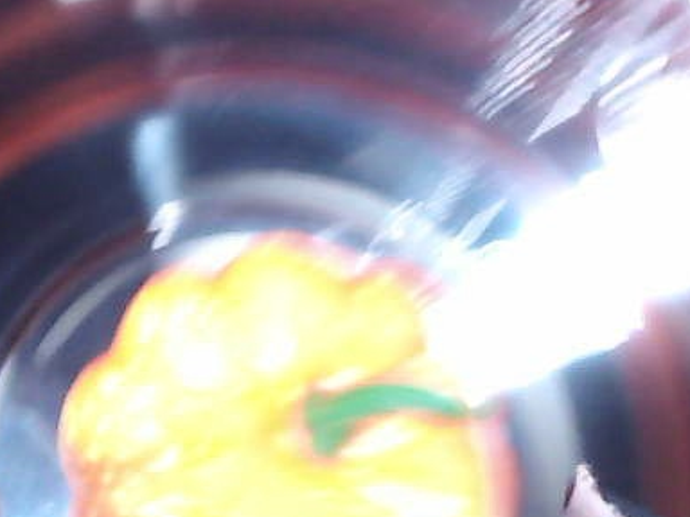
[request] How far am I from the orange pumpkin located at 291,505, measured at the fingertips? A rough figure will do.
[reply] around 6mm
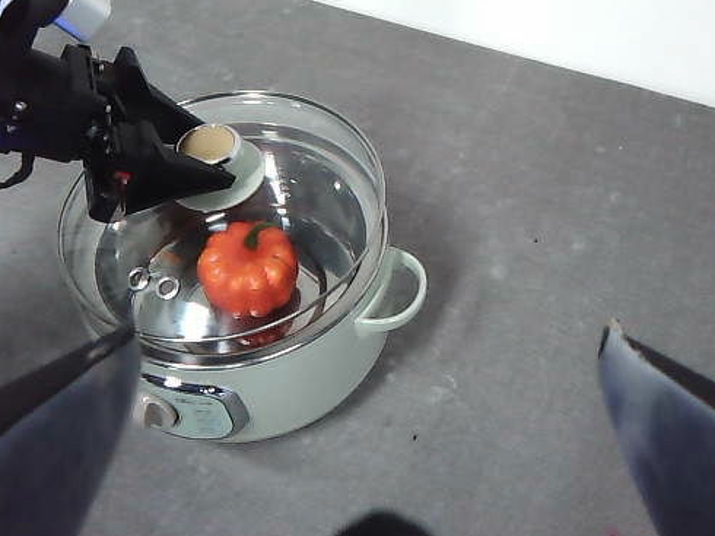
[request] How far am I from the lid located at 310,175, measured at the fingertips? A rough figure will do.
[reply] around 434mm
